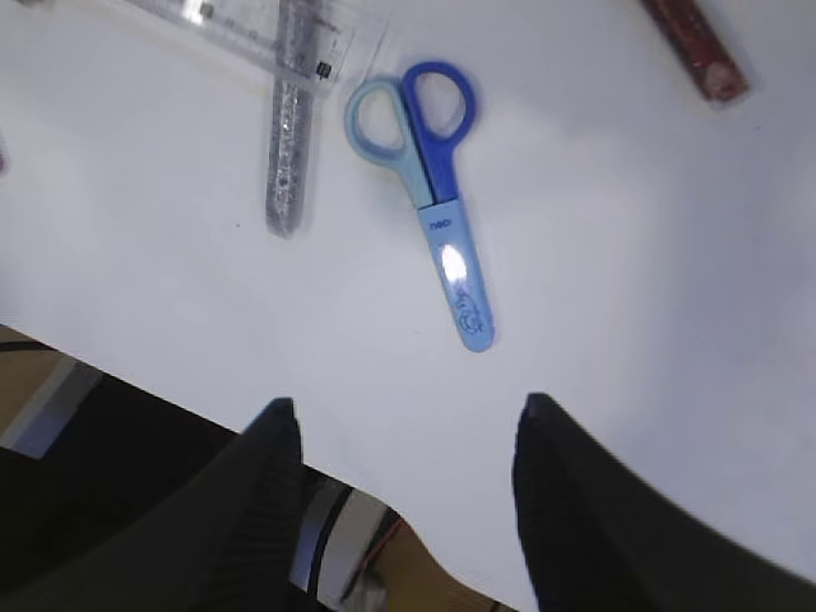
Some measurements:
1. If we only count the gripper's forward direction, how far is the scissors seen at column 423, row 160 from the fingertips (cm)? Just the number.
15.2
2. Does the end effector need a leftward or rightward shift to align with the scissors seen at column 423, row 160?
right
